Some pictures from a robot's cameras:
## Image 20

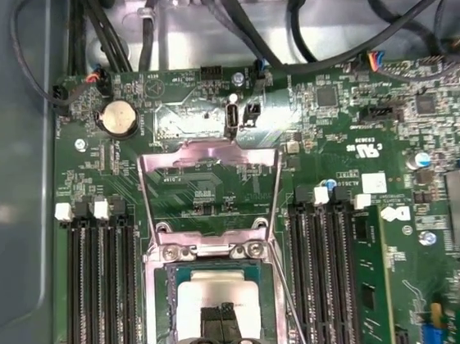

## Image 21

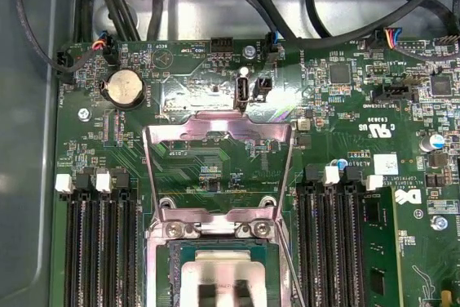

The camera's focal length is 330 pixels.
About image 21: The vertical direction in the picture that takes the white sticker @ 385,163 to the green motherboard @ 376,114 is up.
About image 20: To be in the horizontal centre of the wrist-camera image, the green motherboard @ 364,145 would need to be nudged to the left.
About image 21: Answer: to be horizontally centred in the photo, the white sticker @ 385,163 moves left.
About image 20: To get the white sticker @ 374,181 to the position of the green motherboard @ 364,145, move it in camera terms 0 centimeters left, 2 centimeters up and 0 centimeters forward.
